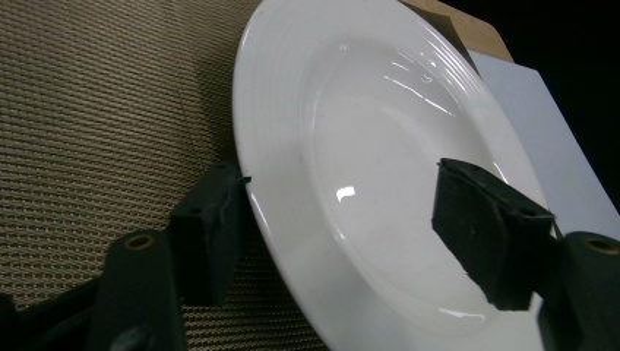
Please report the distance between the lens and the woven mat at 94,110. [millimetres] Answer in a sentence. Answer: The depth of the woven mat at 94,110 is 109 millimetres.
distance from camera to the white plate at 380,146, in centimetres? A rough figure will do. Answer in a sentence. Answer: The camera is separated from the white plate at 380,146 by 18 centimetres.
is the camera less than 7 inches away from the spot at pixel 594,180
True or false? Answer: false
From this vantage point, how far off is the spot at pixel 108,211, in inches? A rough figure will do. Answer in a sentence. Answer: The camera sees the spot at pixel 108,211 at a depth of 4 inches.
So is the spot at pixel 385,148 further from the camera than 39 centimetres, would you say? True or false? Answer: false
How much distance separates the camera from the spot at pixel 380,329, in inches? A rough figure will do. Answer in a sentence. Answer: The distance from the camera to the spot at pixel 380,329 is 4 inches.
